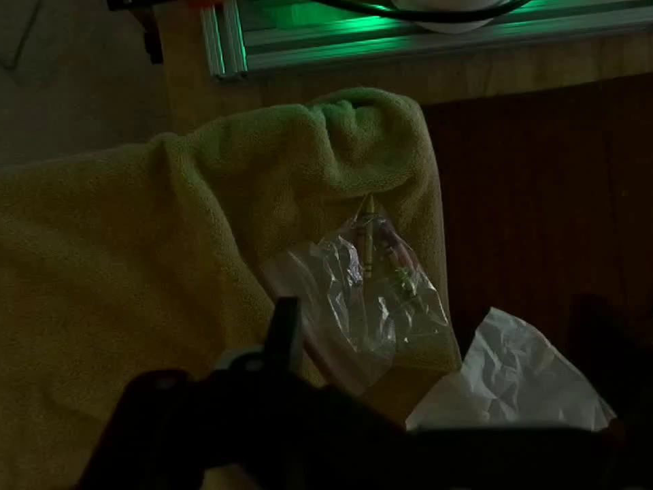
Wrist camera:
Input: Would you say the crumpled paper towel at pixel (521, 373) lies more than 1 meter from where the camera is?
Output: Nope.
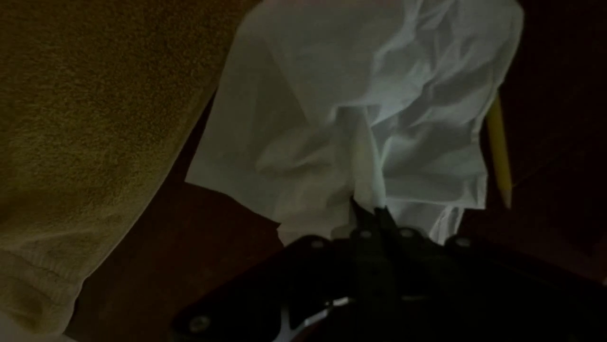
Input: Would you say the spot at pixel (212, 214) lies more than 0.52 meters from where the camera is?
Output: Nope.
